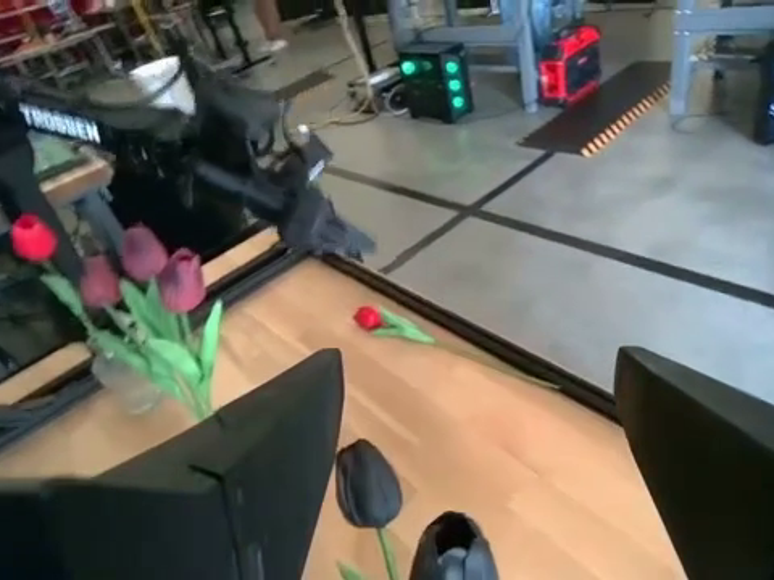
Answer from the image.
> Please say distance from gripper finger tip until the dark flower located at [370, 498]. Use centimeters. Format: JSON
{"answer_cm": 18.3}
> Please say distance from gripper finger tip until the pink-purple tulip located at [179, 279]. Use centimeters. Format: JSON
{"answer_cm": 32.0}
